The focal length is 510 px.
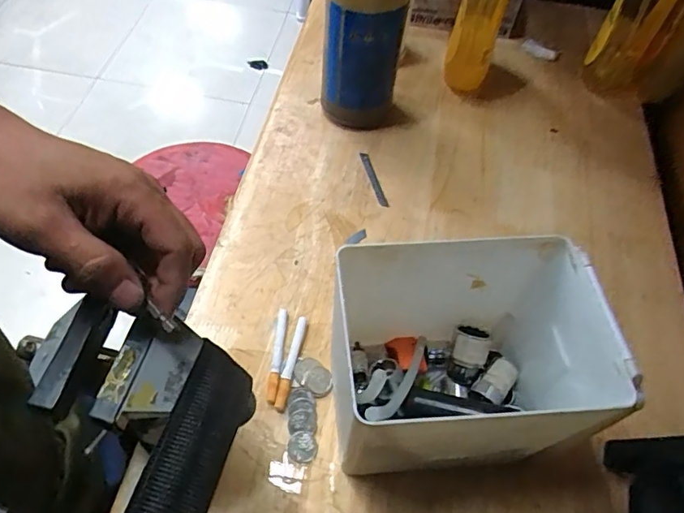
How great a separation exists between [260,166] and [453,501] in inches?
14.84

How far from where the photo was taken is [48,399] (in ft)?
0.824

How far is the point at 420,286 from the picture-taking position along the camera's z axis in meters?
0.363

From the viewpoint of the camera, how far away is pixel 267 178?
551 millimetres

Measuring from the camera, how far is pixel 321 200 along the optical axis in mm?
533

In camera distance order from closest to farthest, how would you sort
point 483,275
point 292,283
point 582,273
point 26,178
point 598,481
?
point 26,178 < point 582,273 < point 483,275 < point 598,481 < point 292,283

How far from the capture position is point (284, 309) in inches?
18.02

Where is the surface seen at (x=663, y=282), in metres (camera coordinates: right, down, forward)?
(0.301, 0.025, 0.492)

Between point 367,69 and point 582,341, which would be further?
point 367,69

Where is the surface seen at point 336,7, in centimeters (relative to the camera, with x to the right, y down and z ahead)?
(-0.6, -24.3, 49.5)

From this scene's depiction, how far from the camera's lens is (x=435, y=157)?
22.76 inches

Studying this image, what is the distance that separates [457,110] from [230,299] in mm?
360

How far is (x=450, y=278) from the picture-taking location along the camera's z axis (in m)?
0.357

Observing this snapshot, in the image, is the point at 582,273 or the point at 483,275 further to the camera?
the point at 483,275

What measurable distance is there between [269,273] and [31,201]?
0.883ft

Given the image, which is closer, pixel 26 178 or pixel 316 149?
pixel 26 178

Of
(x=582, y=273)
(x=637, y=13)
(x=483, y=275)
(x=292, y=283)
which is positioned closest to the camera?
(x=582, y=273)

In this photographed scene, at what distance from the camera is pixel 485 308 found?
0.395 metres

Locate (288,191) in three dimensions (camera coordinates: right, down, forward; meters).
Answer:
(-0.058, -0.069, 0.542)

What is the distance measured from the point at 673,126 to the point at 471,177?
0.301 meters

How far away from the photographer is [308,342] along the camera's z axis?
0.451 meters

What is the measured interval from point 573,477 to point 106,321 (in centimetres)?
35.5

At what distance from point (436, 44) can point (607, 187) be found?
0.296m
